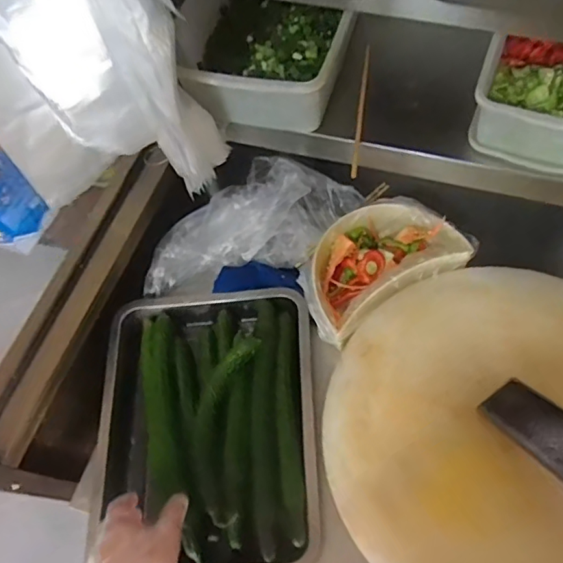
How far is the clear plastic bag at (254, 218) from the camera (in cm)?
77.1
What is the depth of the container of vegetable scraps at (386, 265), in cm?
77.4
